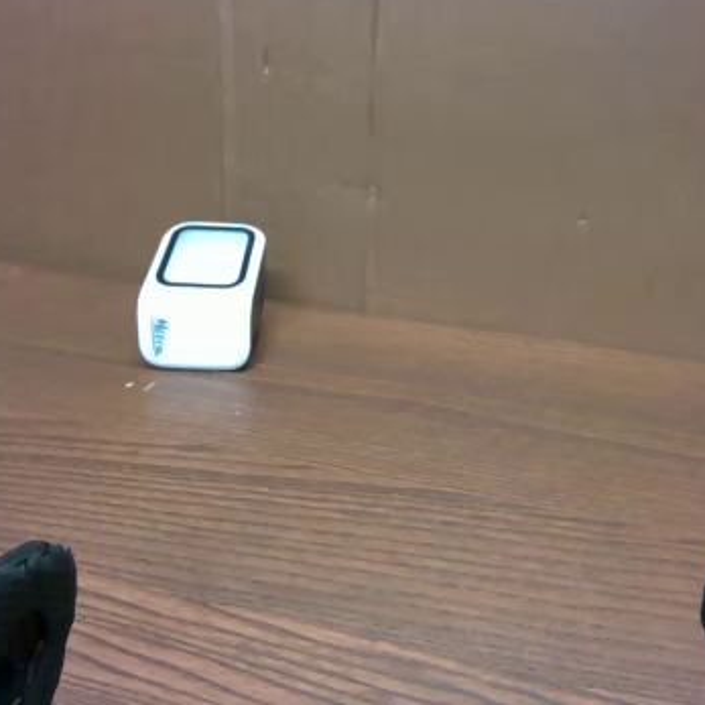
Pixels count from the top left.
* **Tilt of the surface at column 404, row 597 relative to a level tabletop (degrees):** 0
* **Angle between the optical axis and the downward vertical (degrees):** 64
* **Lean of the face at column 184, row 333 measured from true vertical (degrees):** 4
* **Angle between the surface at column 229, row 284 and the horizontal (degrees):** 19
